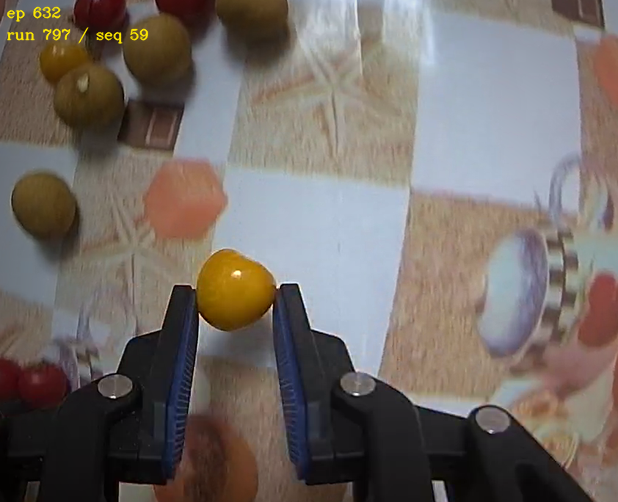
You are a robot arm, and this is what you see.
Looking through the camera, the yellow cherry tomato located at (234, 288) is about 11.5 cm away.
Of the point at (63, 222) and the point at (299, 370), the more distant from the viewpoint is the point at (63, 222).
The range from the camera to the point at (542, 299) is 13.9 cm.
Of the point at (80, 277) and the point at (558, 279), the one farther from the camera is the point at (80, 277).
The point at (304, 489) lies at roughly 14.9 cm from the camera.
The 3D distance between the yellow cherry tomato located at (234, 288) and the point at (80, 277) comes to 8.2 cm.
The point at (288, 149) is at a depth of 15.0 cm.
